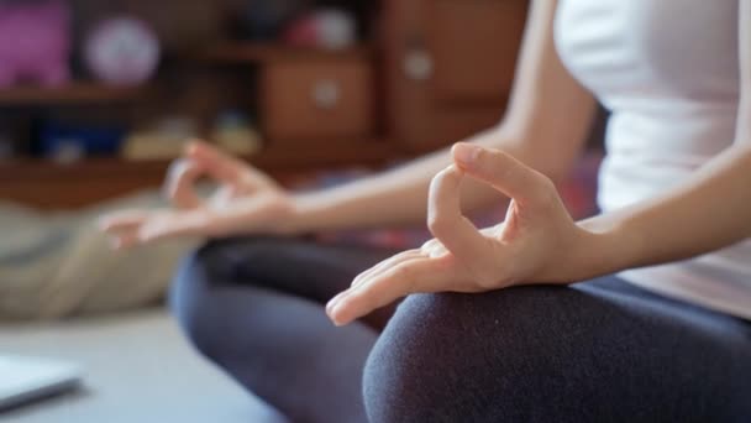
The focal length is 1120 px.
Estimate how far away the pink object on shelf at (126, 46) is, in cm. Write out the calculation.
Opposite edges: (82, 50), (160, 50)
Physical size ≈ 14.9 cm
Apparent size = 160 − 82 = 78 px
Distance = focal length × physical size / apparent size = 1120 × 14.9 / 78 = 213.9 cm
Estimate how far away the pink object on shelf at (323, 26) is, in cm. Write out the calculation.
Opposite edges: (284, 32), (356, 32)
Physical size ≈ 14.4 cm
Apparent size = 356 − 284 = 72 px
Distance = focal length × physical size / apparent size = 1120 × 14.4 / 72 = 224.0 cm
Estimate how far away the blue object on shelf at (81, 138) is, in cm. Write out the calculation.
Opposite edges: (37, 139), (121, 145)
Physical size ≈ 16.3 cm
Apparent size = √((121 − 37)² + (145 − 139)²) = 84 px
Distance = focal length × physical size / apparent size = 1120 × 16.3 / 84 = 217.3 cm
